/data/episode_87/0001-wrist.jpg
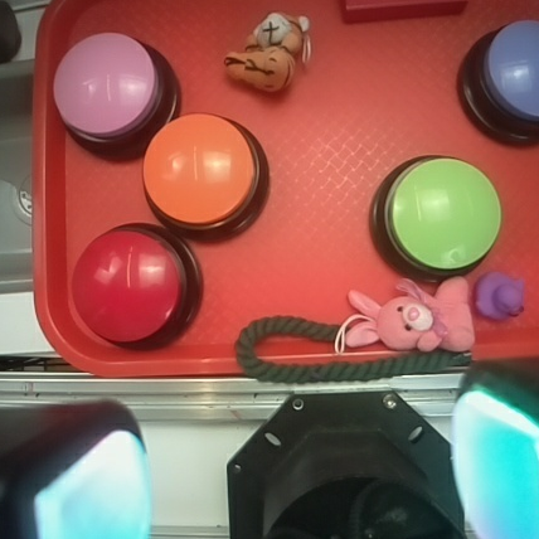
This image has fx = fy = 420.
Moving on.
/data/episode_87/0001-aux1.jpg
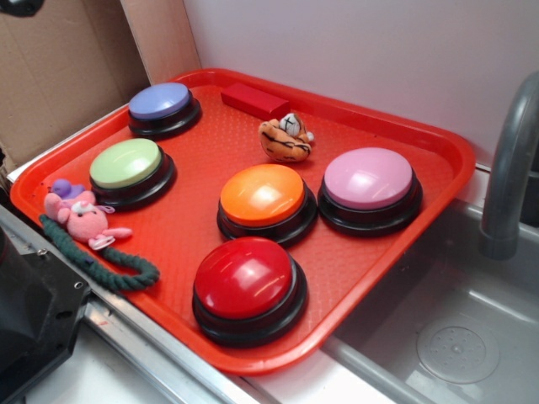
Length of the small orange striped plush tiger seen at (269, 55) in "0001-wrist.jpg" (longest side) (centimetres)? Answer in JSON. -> {"estimate_cm": 6.2}
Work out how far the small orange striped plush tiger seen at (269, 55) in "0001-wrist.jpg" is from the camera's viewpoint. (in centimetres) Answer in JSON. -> {"estimate_cm": 26.6}
